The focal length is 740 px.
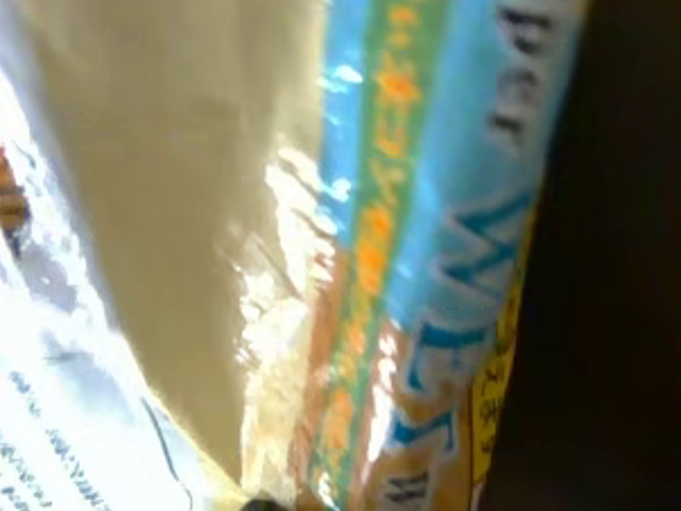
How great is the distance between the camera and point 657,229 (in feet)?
0.257

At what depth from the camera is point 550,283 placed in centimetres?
9.0

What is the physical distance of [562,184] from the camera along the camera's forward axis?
8.7cm

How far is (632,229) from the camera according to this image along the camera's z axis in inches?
3.17

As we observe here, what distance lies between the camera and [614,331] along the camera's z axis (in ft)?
0.277

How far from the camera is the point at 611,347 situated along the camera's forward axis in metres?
0.085

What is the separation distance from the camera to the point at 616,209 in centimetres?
8.2

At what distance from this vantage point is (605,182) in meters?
0.082

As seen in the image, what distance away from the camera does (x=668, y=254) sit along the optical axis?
78 mm
